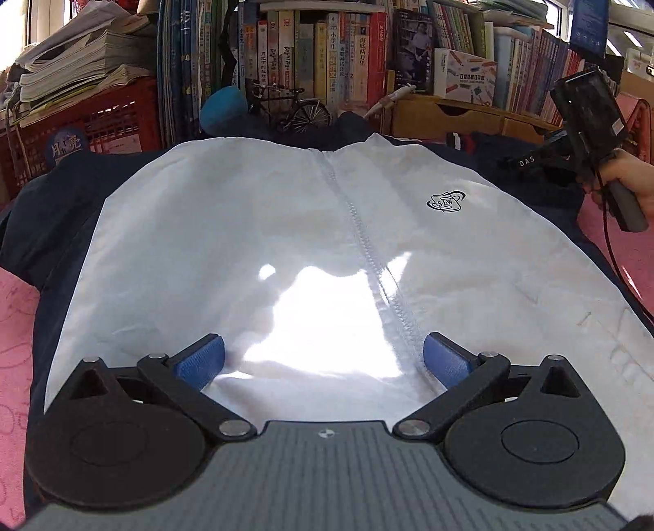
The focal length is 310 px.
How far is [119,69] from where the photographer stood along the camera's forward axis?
0.251m

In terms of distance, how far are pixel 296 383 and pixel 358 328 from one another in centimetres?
4.5

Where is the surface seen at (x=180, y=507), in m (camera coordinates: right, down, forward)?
(-0.024, 0.040, 0.034)

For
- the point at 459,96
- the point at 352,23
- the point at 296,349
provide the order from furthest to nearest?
1. the point at 459,96
2. the point at 352,23
3. the point at 296,349

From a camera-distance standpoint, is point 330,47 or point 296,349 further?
point 330,47

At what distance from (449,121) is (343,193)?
363 mm

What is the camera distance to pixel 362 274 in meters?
0.189

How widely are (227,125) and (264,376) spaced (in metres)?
0.375

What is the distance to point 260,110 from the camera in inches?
17.09

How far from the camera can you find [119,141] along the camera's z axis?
0.368 metres

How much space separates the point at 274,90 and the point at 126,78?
23.8 centimetres

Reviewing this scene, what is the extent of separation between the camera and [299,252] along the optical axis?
0.201m

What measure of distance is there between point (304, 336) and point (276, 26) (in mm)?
470

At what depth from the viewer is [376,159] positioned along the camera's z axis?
308 mm

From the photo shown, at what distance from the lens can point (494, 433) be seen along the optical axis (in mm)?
51

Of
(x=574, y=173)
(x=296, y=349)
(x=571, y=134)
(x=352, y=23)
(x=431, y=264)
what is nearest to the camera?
(x=296, y=349)

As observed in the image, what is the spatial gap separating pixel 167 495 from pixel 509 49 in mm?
722

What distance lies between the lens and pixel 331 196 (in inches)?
9.62

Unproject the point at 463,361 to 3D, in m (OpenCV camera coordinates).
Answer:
(0.050, 0.035, 0.098)

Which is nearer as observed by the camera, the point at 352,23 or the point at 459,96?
the point at 352,23

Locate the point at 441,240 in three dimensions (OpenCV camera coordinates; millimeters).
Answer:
(83, -17, 210)

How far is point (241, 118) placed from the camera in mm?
397
